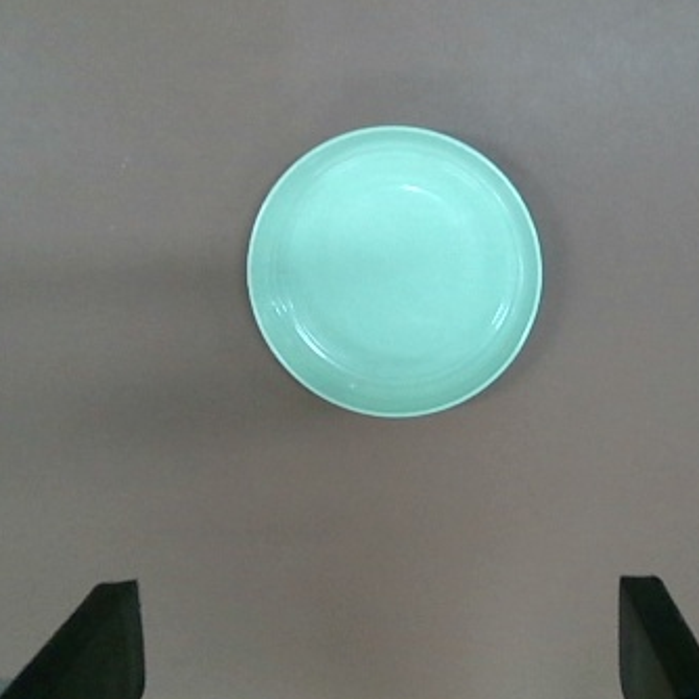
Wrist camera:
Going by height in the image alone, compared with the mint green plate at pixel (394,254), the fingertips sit lower.
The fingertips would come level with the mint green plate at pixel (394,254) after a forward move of 0.409 meters.
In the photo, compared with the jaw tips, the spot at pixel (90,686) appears lower.
